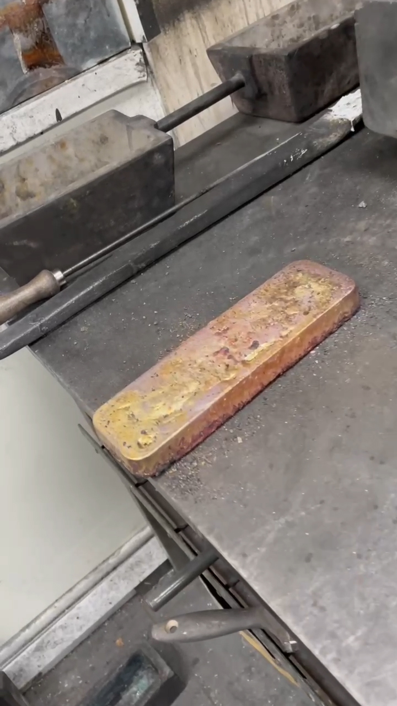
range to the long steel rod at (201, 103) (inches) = 41.7
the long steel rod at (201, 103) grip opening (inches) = 0.7
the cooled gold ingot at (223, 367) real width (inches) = 2.9
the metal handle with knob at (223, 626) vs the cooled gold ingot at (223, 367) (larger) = cooled gold ingot
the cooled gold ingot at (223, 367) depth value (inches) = 29.7
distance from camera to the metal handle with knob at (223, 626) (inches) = 30.4
